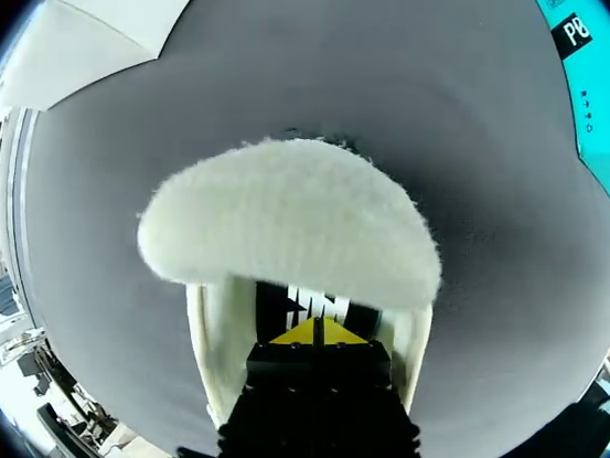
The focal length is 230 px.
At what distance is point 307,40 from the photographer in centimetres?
11.7

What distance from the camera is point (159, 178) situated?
0.14 metres

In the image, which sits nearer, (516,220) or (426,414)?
(516,220)

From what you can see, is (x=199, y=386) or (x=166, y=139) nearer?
(x=166, y=139)

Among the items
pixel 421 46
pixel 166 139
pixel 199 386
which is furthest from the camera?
pixel 199 386

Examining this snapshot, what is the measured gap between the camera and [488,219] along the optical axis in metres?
0.12

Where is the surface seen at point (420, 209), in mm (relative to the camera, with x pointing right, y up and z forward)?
(68, 12, 124)

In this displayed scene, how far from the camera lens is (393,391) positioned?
5.8 centimetres

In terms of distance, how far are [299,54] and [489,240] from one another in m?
0.18

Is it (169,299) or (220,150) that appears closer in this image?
(220,150)

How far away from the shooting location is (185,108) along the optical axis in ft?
0.44

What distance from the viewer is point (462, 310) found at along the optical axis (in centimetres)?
13.0

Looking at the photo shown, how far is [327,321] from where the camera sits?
9.9cm

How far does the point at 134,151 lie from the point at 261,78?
0.383ft

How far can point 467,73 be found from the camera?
0.344ft

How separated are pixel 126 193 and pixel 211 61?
0.12 metres

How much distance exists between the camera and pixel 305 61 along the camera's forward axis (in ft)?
0.39

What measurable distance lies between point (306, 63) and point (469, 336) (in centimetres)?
22.7

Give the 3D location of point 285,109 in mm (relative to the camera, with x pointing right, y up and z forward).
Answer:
(-13, 71, 126)

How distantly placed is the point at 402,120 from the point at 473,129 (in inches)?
2.07

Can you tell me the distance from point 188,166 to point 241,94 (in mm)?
58

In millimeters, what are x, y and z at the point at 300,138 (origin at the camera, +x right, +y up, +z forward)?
(-3, 52, 127)

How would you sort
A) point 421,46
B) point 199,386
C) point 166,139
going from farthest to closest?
point 199,386, point 166,139, point 421,46
